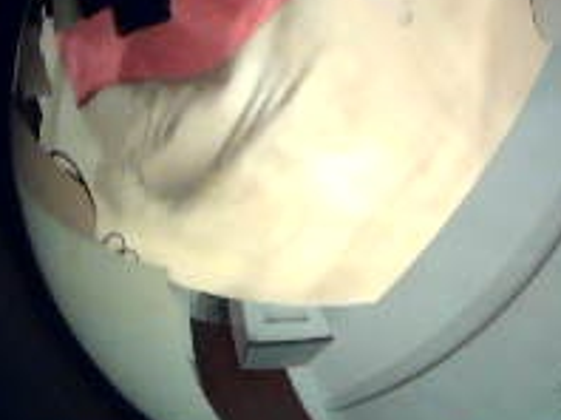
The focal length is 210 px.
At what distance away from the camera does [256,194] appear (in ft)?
0.630

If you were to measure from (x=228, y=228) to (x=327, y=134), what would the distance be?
123 millimetres

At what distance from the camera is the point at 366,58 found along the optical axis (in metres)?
0.119

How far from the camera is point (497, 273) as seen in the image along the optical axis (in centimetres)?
46.5

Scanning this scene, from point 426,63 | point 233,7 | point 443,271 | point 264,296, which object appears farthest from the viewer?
point 443,271

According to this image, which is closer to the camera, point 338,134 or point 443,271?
point 338,134

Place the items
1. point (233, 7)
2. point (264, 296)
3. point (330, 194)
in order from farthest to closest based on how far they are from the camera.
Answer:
1. point (264, 296)
2. point (330, 194)
3. point (233, 7)

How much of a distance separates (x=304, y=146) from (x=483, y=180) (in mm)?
720

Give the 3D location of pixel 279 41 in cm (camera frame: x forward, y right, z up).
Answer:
(11.4, -1.1, 10.2)

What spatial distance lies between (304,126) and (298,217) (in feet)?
0.294

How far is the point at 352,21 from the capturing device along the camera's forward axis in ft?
0.332

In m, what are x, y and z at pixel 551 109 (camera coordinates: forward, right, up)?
(0.241, 0.831, 0.232)

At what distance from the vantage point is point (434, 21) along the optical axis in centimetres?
9.1

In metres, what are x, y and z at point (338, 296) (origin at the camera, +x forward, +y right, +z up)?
(0.337, 0.075, -0.136)

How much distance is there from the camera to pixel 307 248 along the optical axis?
24.6 cm

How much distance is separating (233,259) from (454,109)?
0.924ft

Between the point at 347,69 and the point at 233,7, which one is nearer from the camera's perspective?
the point at 233,7

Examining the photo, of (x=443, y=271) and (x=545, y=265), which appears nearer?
(x=545, y=265)

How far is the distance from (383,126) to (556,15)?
0.943 ft

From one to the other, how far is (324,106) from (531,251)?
742 millimetres

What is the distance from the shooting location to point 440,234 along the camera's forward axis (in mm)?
650

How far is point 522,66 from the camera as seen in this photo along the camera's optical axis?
0.344 feet

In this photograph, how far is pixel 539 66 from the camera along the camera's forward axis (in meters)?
0.098
